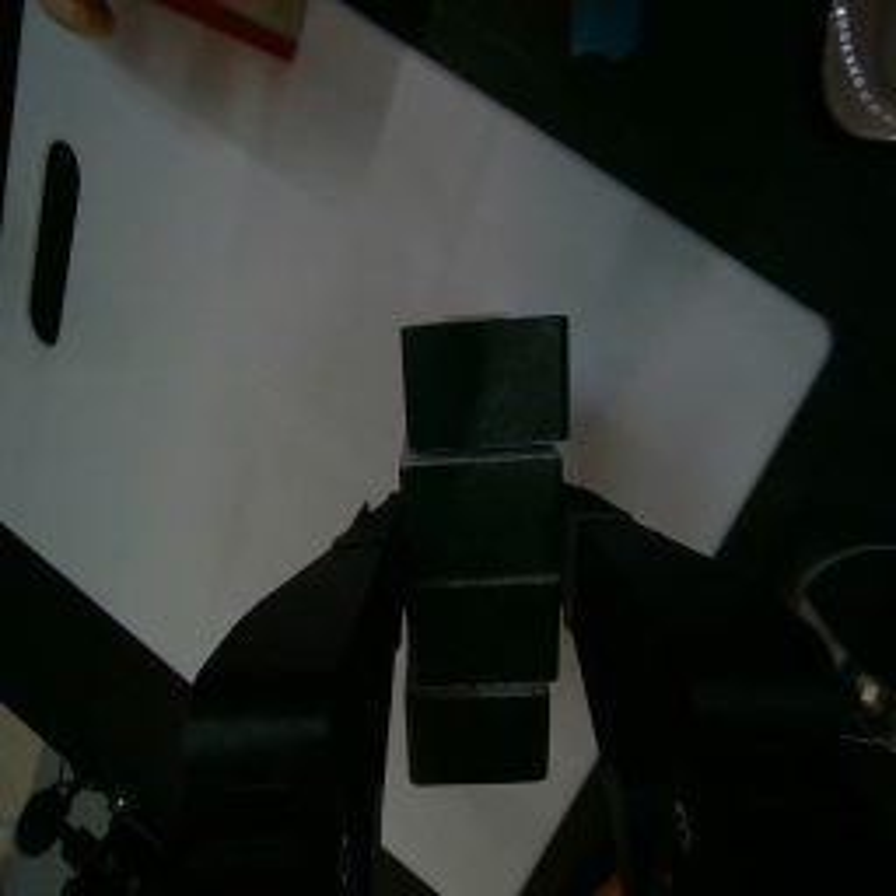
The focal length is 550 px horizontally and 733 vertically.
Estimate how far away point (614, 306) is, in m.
0.217
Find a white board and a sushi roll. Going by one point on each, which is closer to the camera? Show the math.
White board: at (250, 355), depth ≈ 26.9 cm
Sushi roll: at (488, 383), depth ≈ 12.0 cm
Compare the depths: 12.0 < 26.9
Answer: sushi roll
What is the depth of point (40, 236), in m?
0.290
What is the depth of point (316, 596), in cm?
9.1
